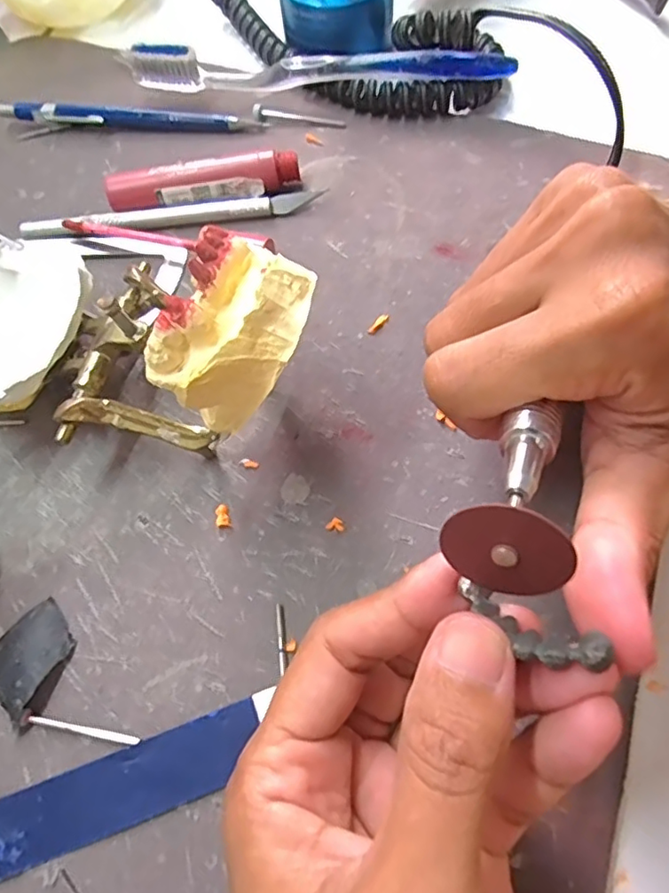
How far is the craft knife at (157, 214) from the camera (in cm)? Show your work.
Opposite edges: (19, 234), (313, 200)
Physical span across the line of sight ≈ 13.5 cm
Apparent span = √((313 - 19)² + (234 - 200)²) = 296 px
Focal length ≈ 570 px
Depth = focal length × physical span / apparent span = 570 × 13.5 / 296 = 26.0 cm
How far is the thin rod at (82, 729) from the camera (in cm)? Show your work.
Opposite edges: (26, 718), (138, 743)
Physical span across the line of sight ≈ 3.6 cm
Apparent span = √((138 - 26)² + (743 - 718)²) = 115 px
Depth = focal length × physical span / apparent span = 570 × 3.6 / 115 = 17.8 cm
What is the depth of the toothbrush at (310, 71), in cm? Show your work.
Opposite edges: (129, 68), (516, 68)
Physical span across the line of sight ≈ 19.2 cm
Apparent span = 516 - 129 = 387 px
Depth = focal length × physical span / apparent span = 570 × 19.2 / 387 = 28.3 cm
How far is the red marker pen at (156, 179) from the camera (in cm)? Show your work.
Opposite edges: (105, 191), (298, 168)
Physical span across the line of sight ≈ 9.0 cm
Apparent span = √((298 - 105)² + (191 - 168)²) = 194 px
Depth = focal length × physical span / apparent span = 570 × 9.0 / 194 = 26.4 cm
